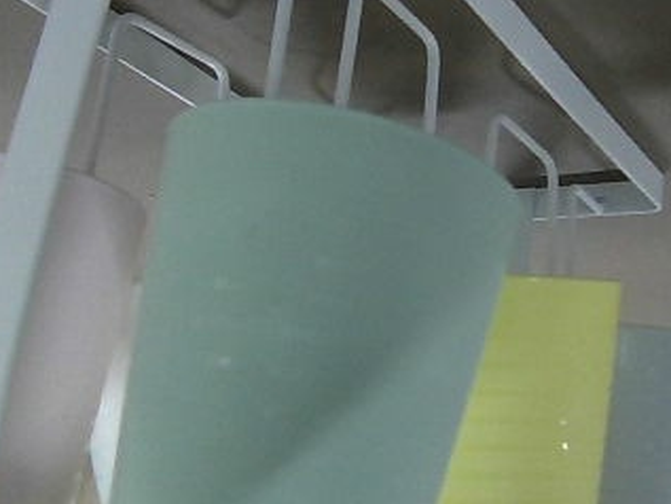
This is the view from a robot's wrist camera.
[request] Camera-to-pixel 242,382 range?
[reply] 173 mm
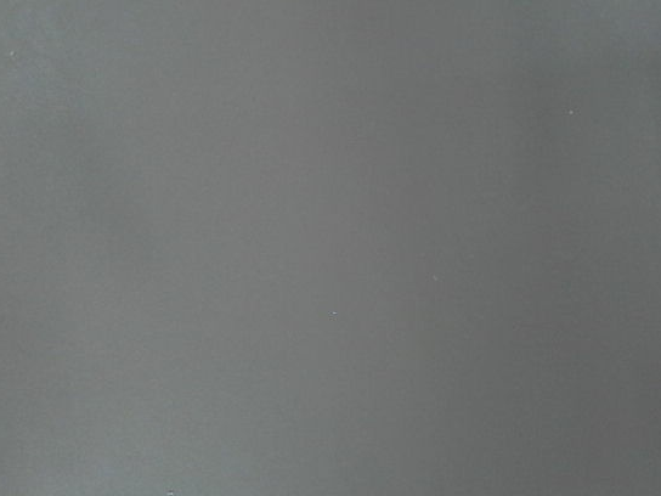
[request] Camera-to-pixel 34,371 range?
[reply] 357 mm
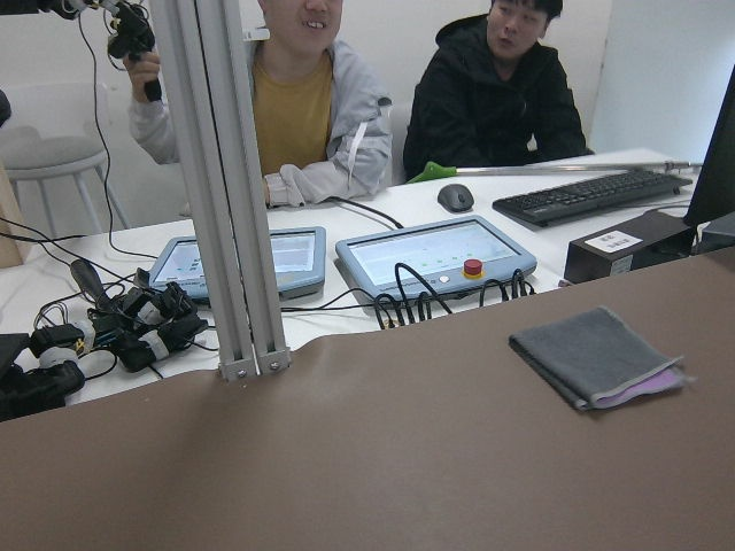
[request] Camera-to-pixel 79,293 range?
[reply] 915 mm
